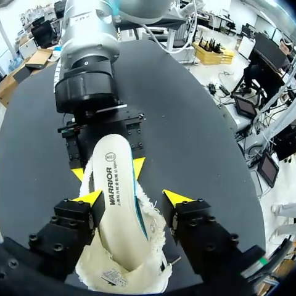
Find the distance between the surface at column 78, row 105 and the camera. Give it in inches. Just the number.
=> 4.2
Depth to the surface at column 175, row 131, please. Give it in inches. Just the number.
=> 10.0
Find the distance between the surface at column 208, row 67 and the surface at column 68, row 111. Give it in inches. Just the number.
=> 87.4
